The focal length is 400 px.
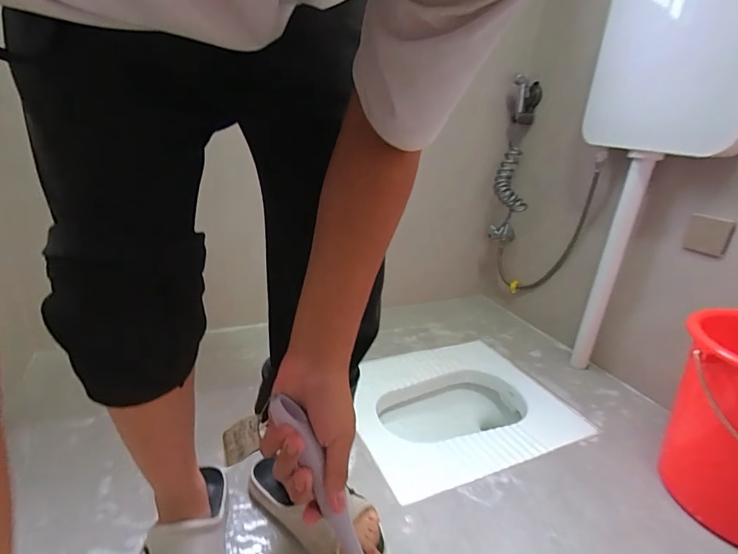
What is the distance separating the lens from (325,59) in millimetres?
567

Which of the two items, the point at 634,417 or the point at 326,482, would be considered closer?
the point at 326,482

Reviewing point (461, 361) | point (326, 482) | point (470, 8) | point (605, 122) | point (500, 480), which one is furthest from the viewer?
point (461, 361)

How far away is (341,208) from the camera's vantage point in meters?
0.396

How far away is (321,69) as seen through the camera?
57.3 cm

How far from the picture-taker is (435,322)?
58.83 inches

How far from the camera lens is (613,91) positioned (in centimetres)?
109.4

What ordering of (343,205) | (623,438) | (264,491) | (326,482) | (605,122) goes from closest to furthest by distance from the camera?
(326,482), (343,205), (264,491), (623,438), (605,122)

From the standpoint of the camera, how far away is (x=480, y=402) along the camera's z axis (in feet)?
4.108

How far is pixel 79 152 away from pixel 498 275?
150.6 cm

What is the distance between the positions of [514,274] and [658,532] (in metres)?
0.975

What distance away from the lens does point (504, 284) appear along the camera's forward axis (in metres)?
1.644

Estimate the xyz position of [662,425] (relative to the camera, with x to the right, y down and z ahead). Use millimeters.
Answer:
(729, 368, 1004)

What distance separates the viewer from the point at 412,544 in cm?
70.1

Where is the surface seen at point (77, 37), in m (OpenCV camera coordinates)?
(-0.280, -0.230, 0.387)

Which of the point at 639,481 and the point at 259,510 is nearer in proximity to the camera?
the point at 259,510

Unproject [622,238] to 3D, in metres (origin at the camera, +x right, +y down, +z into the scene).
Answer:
(0.705, -0.107, 1.125)

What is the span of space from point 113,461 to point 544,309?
1.349 meters

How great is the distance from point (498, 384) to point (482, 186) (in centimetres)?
75.3

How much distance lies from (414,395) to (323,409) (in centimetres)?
100.8

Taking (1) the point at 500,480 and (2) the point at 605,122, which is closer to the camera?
(1) the point at 500,480

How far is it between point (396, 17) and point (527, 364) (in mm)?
1297

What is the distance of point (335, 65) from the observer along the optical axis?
22.26 inches
